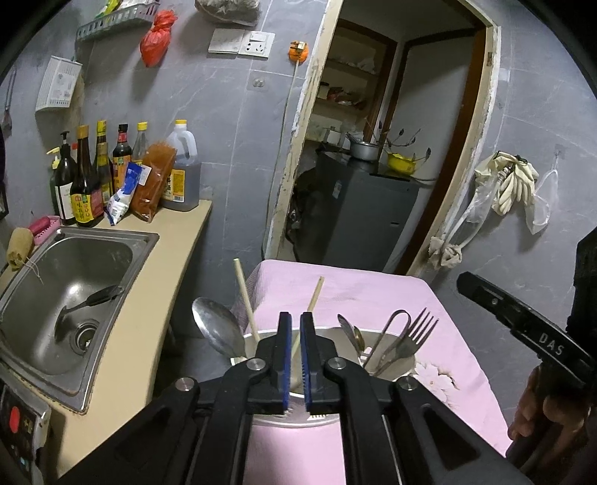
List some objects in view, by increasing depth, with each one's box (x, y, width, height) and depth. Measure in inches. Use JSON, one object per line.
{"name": "metal spoon", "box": [192, 298, 54, 60], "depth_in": 6.7}
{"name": "brown food packet", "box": [130, 142, 46, 81], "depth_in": 18.5}
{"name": "plastic jug", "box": [161, 120, 40, 92], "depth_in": 21.3}

